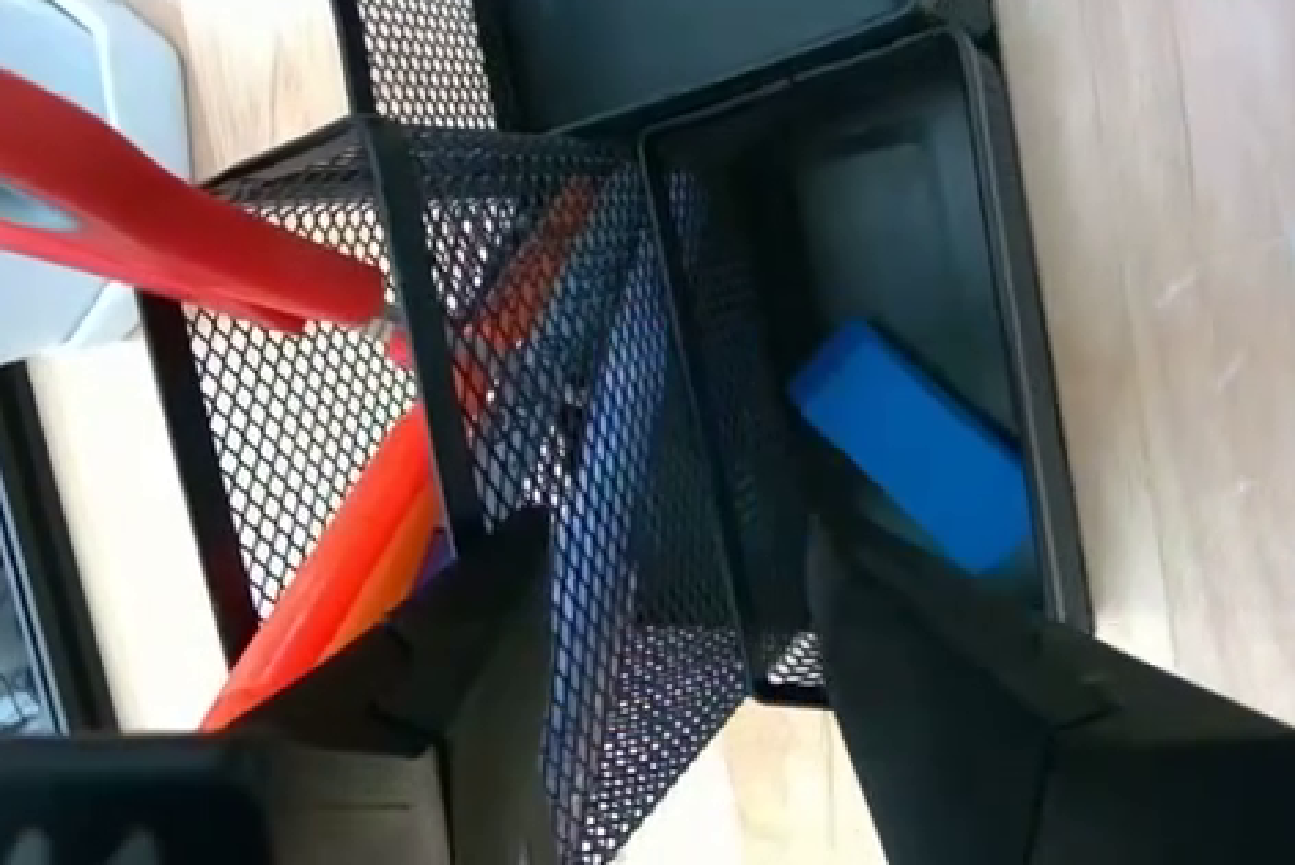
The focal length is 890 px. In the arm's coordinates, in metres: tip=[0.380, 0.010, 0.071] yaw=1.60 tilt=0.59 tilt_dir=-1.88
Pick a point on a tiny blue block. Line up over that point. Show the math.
Tiny blue block: pixel (925, 451)
Spot straight below the gripper: (841, 431)
Error right in the image ≈ 0.016 m
Error up in the image ≈ -0.001 m
Image right, in the arm's axes = (cos(yaw), sin(yaw)) = (cos(1.60), sin(1.60)) = (-0.029, 1.000)
Image up, in the arm's axes = (-sin(yaw), cos(yaw)) = (-1.000, -0.029)
Move = error right × image right + error up × image up = 0.016 × (-0.029, 1.000) + (-0.001) × (-1.000, -0.029) = (0.001, 0.016) m
Target = tip + move = (0.380, 0.010) + (0.001, 0.016) = (0.381, 0.026) m
Distance to move = √(0.001² + 0.016²) = 0.016 m
Lined up before moving (within 0.02 m)? 0.016 < 0.02, so yes
